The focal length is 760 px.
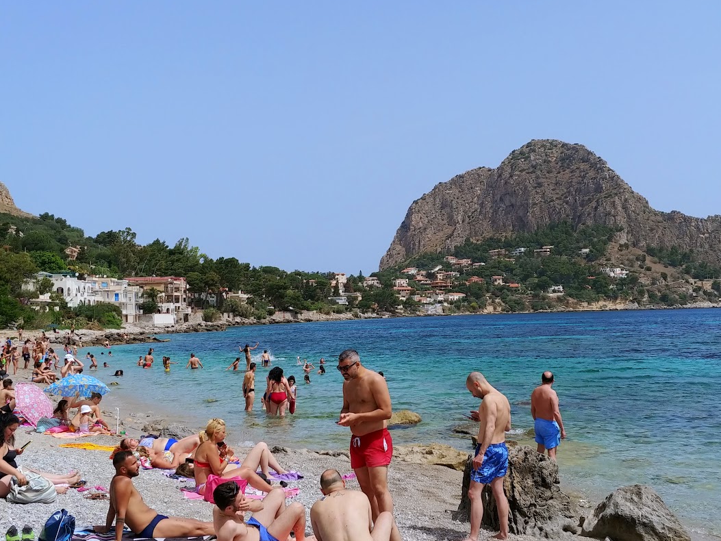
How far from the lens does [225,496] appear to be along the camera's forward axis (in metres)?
6.32

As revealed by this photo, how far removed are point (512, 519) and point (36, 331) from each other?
59.3 metres

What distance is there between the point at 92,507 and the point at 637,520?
6019mm

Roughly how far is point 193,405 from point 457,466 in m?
12.7

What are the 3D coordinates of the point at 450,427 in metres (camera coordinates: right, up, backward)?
(2.16, -3.78, -18.35)

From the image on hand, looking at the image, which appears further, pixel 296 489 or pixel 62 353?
pixel 62 353

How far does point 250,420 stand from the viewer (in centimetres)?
1978

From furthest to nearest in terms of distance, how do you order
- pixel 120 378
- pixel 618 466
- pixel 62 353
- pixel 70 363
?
pixel 62 353, pixel 120 378, pixel 70 363, pixel 618 466

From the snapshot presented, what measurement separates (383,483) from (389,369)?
31.7m

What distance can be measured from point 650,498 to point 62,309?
74.2 meters

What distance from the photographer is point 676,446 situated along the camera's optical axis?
14.8m

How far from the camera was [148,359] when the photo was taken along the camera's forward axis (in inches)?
1564

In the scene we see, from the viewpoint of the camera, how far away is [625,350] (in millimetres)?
49173

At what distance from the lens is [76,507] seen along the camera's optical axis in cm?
862

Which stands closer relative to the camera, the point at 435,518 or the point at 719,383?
the point at 435,518

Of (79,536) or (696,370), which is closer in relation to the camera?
(79,536)

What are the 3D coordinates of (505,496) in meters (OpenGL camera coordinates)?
(1.62, -2.51, -8.50)

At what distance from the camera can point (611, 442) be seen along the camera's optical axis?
15.4m

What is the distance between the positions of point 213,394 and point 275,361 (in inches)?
627

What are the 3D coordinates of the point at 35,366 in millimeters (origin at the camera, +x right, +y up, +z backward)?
(-13298, -3911, -31747)

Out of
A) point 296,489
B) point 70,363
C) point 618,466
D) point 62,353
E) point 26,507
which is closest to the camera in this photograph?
point 26,507

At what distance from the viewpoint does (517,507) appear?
28.5ft

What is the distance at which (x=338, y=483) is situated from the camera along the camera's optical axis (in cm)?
625
